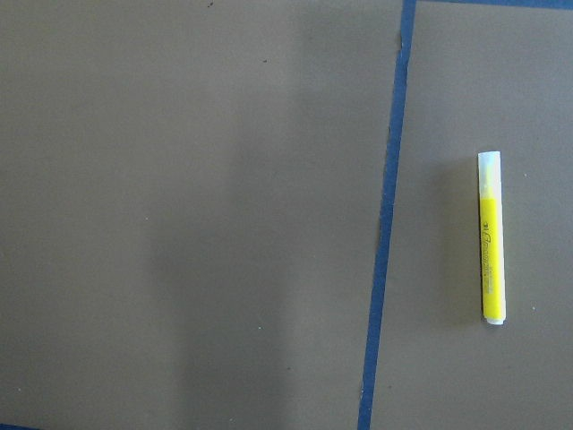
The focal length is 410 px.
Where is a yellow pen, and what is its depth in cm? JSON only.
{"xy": [491, 236], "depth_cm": 31.6}
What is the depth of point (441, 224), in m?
0.33
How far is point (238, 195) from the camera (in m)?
0.34
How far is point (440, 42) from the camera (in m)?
0.33
